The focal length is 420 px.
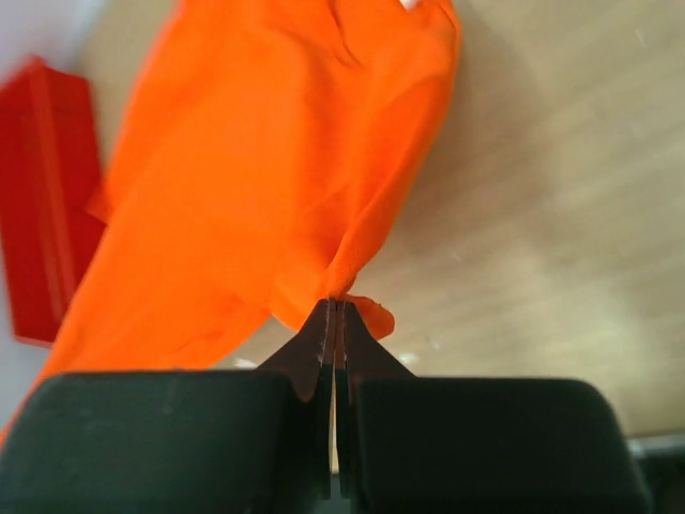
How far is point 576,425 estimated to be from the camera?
32 millimetres

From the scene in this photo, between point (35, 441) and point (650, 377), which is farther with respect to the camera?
point (650, 377)

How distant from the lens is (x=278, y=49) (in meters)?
0.377

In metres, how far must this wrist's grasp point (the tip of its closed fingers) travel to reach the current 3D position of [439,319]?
0.234

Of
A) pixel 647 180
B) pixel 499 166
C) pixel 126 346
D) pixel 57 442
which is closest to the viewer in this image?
pixel 57 442

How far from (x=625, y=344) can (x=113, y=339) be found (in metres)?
0.469

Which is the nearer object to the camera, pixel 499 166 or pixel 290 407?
pixel 290 407

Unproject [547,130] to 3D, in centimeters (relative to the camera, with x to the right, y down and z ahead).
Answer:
(14.6, -9.0, 29.8)

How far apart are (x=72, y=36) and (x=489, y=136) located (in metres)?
0.704

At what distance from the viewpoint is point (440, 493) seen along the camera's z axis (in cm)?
2.9

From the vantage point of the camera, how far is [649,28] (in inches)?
10.18

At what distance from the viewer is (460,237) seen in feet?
1.131

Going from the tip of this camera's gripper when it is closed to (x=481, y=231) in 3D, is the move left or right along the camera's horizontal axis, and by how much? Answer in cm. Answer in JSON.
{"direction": "right", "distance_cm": 11.2}

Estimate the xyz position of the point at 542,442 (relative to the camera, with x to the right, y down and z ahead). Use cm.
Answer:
(1.5, 1.4, 3.1)

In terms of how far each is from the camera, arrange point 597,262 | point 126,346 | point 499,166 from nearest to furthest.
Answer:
point 597,262 → point 499,166 → point 126,346

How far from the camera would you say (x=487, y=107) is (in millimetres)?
320

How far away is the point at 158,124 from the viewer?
1.548 feet

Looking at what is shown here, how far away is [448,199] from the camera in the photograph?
0.346 m

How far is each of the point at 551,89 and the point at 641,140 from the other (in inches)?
2.67

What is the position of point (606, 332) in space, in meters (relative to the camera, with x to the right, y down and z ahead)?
(0.184, 0.053, 0.291)

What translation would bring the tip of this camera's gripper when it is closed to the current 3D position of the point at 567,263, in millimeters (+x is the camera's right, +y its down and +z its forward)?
(164, -13, 151)

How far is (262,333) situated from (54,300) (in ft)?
1.835

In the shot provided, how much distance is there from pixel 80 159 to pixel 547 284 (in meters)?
0.643

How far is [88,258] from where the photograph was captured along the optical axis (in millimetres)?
618

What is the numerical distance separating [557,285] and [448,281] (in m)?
0.083

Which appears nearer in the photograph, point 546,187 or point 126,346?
point 546,187

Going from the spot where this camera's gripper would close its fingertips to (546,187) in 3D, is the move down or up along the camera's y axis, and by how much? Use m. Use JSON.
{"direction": "up", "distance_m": 0.068}
